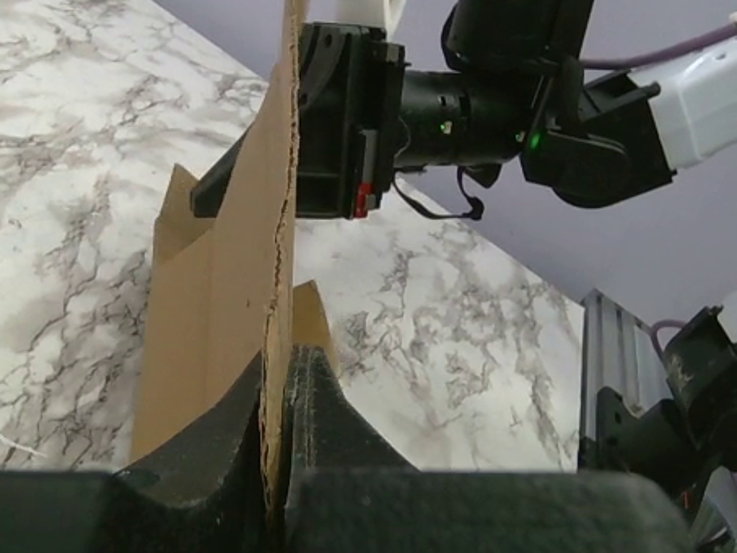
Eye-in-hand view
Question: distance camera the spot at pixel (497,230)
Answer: roughly 81.5 cm

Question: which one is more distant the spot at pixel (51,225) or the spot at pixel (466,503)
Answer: the spot at pixel (51,225)

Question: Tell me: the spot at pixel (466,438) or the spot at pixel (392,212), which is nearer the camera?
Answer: the spot at pixel (466,438)

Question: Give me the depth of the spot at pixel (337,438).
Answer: roughly 8.9 cm

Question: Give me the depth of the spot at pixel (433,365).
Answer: roughly 51.3 cm

